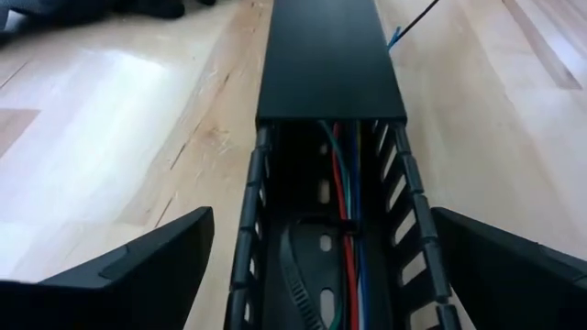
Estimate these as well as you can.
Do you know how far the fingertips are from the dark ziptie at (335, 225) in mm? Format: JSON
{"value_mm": 16}
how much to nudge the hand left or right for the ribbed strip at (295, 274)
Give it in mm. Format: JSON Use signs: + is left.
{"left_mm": 10}
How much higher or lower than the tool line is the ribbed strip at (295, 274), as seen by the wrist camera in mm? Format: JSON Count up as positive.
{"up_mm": -22}
